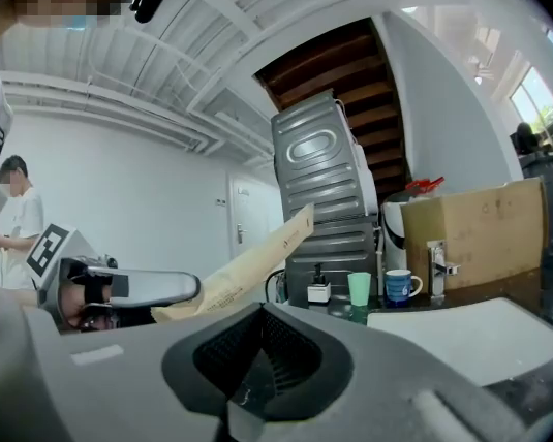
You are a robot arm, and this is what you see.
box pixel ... (246, 261)
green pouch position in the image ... Not in this picture
